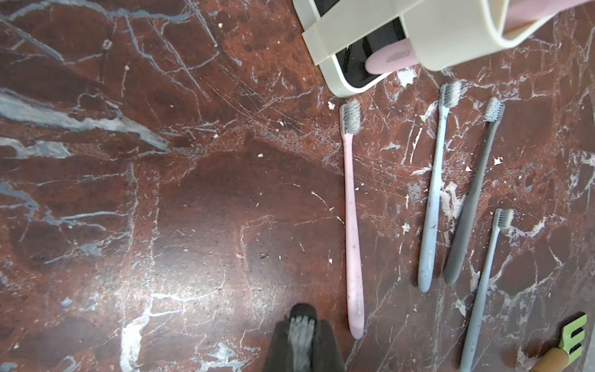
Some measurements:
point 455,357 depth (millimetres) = 299
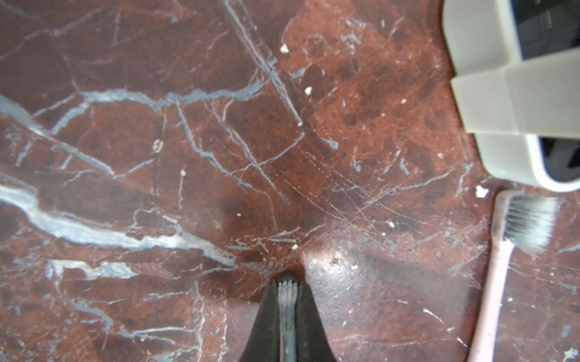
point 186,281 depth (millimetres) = 94
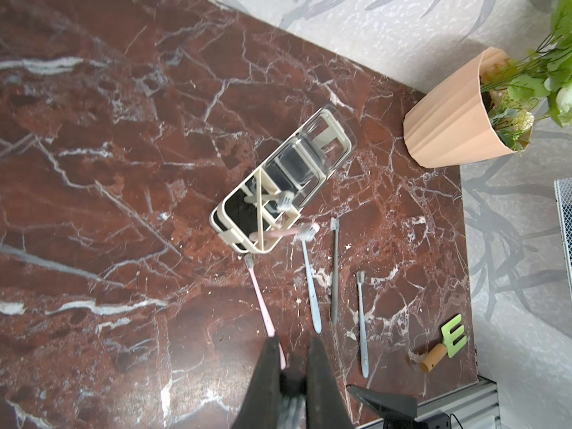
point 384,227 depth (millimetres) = 526
